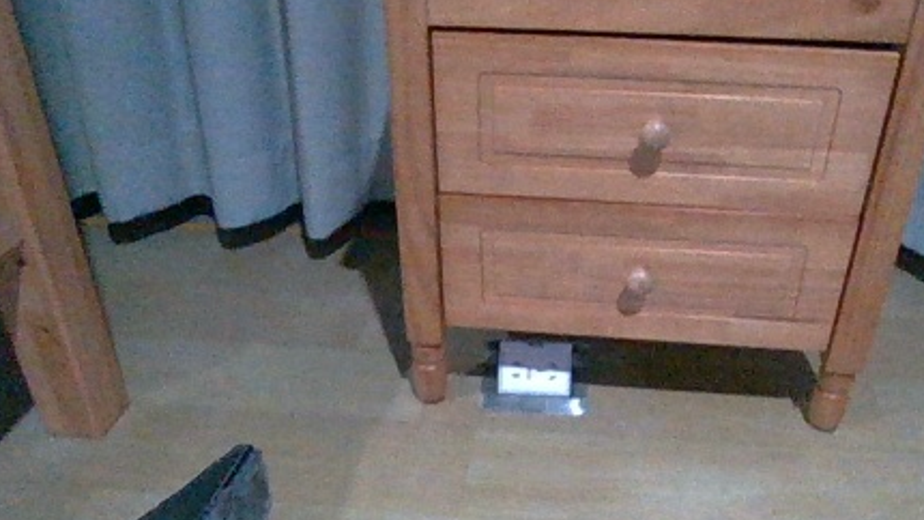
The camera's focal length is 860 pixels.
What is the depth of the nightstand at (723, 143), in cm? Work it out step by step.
True size ≈ 42.5 cm
Endpoints: (393, 125), (923, 154)
Size in the image = √((923 - 393)² + (154 - 125)²) = 531 px
Distance from the camera = focal length × true size / size in the image = 860 × 42.5 / 531 = 68.8 cm
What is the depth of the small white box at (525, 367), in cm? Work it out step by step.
True size ≈ 7.9 cm
Endpoints: (497, 367), (570, 367)
Size in the image = 570 - 497 = 73 px
Distance from the camera = focal length × true size / size in the image = 860 × 7.9 / 73 = 93.1 cm
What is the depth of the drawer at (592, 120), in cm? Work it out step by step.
True size ≈ 35.4 cm
Endpoints: (437, 113), (879, 135)
Size in the image = √((879 - 437)² + (135 - 113)²) = 443 px
Distance from the camera = focal length × true size / size in the image = 860 × 35.4 / 443 = 68.7 cm
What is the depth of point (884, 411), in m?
0.916
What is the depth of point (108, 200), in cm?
101.7
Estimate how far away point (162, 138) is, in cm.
104.5
